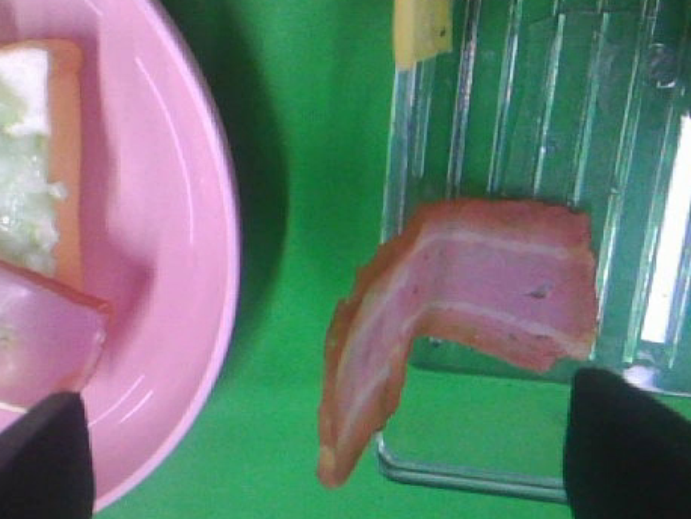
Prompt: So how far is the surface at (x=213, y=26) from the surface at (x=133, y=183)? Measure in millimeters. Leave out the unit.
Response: 51

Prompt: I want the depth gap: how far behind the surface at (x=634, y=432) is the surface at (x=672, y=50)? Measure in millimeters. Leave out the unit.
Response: 103

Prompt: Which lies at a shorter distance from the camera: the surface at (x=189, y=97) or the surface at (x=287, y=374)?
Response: surface at (x=189, y=97)

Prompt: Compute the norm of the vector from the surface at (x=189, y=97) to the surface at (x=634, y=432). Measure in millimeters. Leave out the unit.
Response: 129

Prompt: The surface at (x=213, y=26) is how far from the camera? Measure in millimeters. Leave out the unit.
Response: 210

